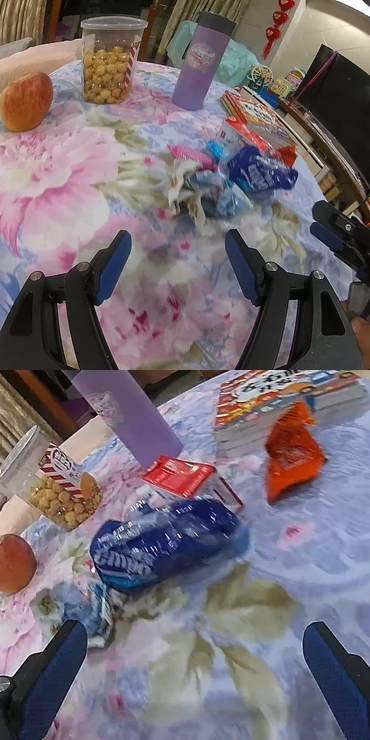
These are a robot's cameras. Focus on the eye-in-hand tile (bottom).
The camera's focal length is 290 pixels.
I need the width of the crumpled dark-blue snack wrapper @ (167, 538). Reply in plain English.
The crumpled dark-blue snack wrapper @ (167, 538) is roughly 4.7 cm across.
